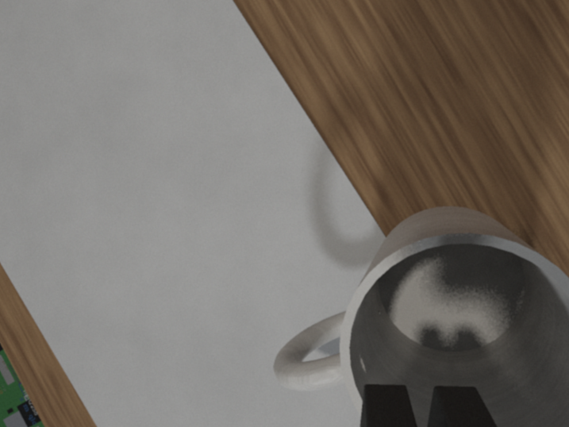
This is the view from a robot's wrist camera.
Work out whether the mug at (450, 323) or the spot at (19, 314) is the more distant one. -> The spot at (19, 314)
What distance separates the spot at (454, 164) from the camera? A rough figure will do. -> 26 cm
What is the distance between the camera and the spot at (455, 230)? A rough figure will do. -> 16 cm
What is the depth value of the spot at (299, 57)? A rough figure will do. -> 27 cm
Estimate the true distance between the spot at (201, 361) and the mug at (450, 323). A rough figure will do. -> 13 cm
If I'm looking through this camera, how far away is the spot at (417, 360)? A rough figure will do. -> 24 cm
